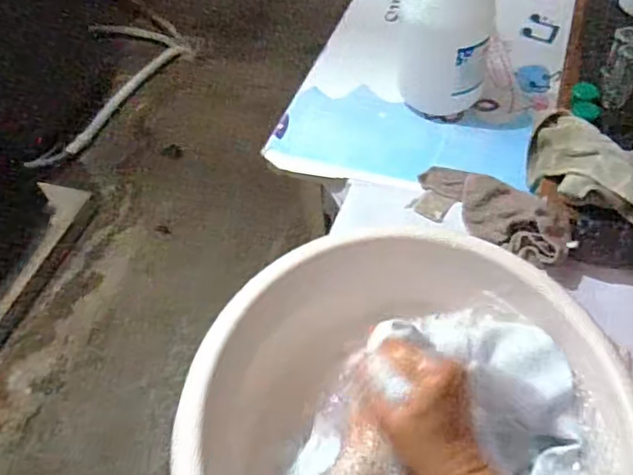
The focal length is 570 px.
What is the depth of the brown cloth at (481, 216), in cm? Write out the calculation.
Opposite edges: (419, 176), (569, 242)
Actual span: about 23.5 cm
Span in the image = sqrt((569 - 419)^2 + (242 - 176)^2) = 164 px
Distance from the camera = focal length * actual span / span in the image = 570 * 23.5 / 164 = 81.7 cm
